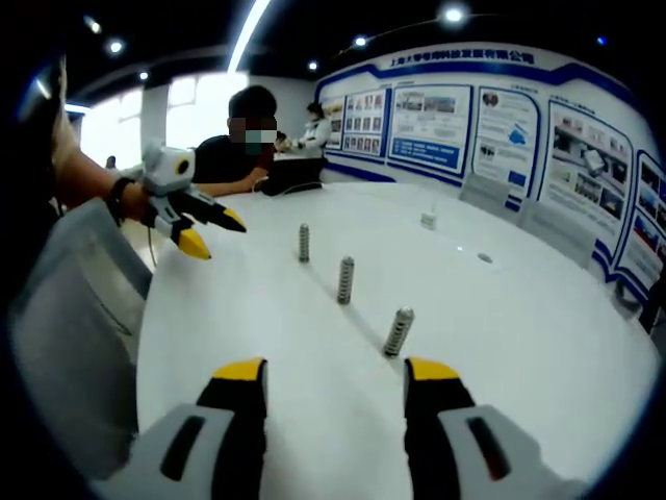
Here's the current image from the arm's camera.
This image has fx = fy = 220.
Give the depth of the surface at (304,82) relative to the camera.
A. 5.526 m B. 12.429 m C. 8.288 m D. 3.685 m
D
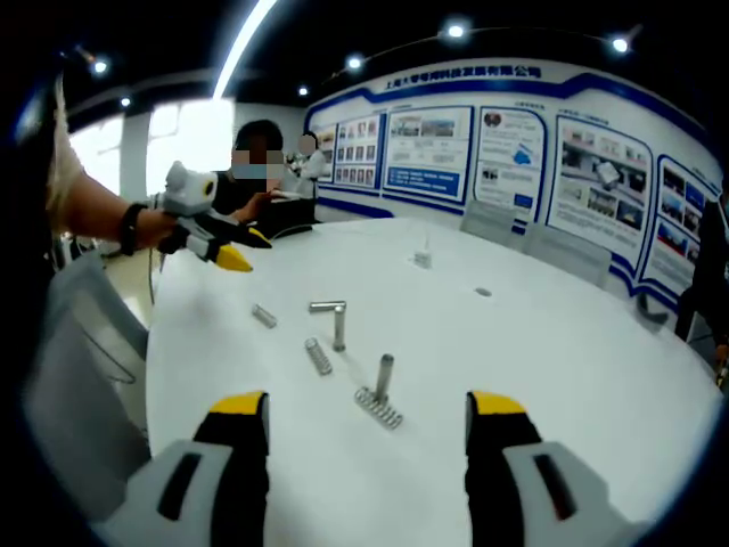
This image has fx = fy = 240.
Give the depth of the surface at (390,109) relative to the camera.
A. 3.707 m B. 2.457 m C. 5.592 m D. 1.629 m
B
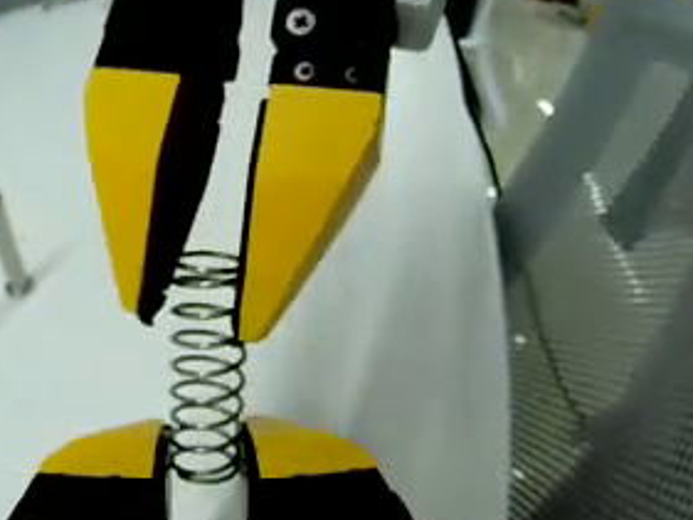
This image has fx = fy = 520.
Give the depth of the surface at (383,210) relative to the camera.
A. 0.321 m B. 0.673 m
A
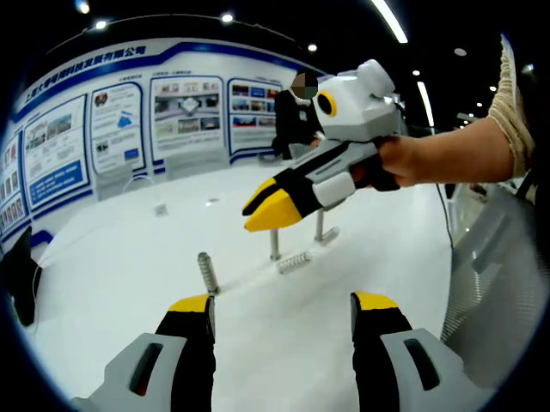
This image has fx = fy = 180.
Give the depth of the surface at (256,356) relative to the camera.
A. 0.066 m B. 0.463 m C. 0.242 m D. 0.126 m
D
